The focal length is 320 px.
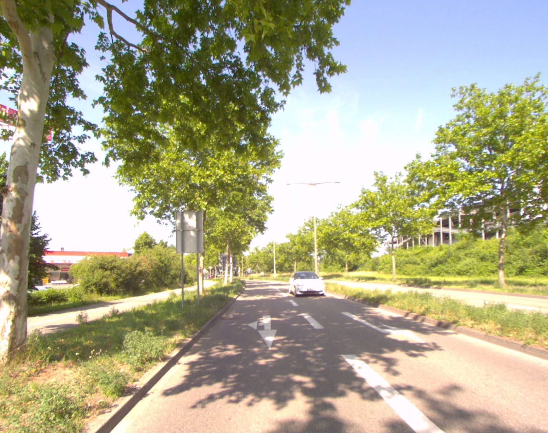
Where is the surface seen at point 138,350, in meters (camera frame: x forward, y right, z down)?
(4.80, -2.16, 2.12)

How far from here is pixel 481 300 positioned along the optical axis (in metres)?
15.4

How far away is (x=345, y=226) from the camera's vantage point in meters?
49.0

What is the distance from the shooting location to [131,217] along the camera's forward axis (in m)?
17.5

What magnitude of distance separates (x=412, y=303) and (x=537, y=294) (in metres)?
8.85

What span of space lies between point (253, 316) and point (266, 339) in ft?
13.9

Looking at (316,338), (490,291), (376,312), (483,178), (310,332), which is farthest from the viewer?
(483,178)

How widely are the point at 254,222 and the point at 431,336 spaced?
27.4 metres

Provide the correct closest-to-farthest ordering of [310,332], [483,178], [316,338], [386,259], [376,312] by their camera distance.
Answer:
[316,338]
[310,332]
[376,312]
[483,178]
[386,259]

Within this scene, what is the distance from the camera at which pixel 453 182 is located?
2027 centimetres

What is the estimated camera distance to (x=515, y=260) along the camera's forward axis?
34863mm

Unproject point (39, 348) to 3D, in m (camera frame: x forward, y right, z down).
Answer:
(5.58, -4.39, 2.45)

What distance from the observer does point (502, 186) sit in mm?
20447

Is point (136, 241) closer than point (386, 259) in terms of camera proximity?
Yes

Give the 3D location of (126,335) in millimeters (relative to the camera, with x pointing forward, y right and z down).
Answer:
(8070, -3922, 3133)

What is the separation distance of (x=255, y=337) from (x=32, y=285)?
10283 millimetres

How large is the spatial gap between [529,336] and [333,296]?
44.5ft

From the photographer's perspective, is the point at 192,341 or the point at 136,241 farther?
the point at 136,241

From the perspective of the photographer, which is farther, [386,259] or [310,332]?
[386,259]

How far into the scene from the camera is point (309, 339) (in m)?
7.52

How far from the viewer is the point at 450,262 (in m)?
45.7

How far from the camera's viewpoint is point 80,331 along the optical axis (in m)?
8.84

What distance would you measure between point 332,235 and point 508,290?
119ft
